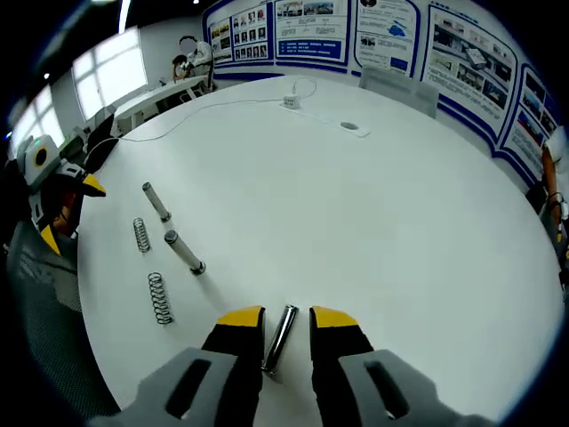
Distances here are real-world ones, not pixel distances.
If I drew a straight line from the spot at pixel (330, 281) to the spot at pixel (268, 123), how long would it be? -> 35cm
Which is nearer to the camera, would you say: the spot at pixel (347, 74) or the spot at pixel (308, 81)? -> the spot at pixel (308, 81)
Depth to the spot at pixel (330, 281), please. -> 16cm
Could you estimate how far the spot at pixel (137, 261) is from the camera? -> 17cm
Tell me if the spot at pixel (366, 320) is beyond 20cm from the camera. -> no
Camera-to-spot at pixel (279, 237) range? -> 19cm
